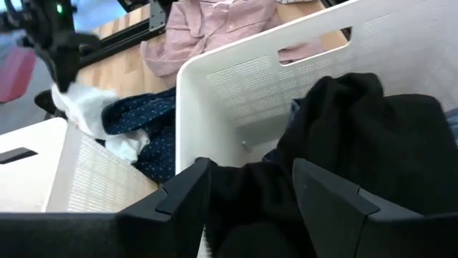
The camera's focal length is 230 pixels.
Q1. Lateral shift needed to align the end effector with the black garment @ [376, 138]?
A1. Roughly 9.9 centimeters right for the black garment @ [376, 138].

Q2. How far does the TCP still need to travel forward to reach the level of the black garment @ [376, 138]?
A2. Roughly 6.5 centimeters.

